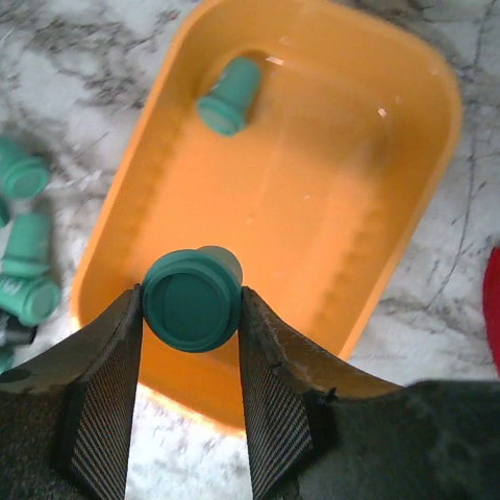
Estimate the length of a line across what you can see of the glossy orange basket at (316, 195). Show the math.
Physical span ≈ 16.2 cm
Edges: (135, 132), (406, 246)
Span in the image = √((406 − 135)² + (246 − 132)²) = 294 px
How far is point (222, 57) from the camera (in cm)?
27.3
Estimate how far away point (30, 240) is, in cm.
29.3
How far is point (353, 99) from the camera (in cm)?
27.3
